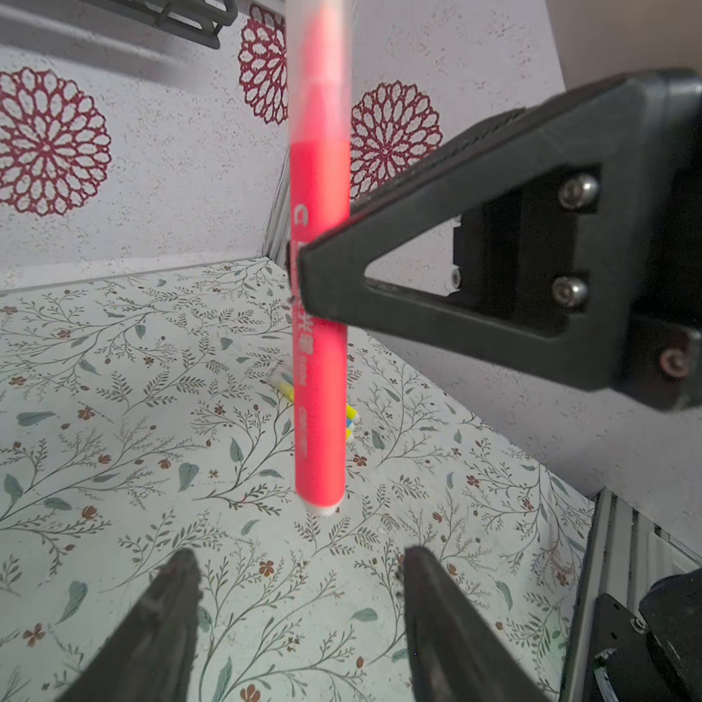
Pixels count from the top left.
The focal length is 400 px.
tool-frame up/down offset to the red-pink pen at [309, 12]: up by 0.108 metres
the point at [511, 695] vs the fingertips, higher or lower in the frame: lower
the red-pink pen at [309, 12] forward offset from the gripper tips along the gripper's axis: 0.049 metres
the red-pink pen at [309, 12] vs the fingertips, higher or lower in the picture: higher
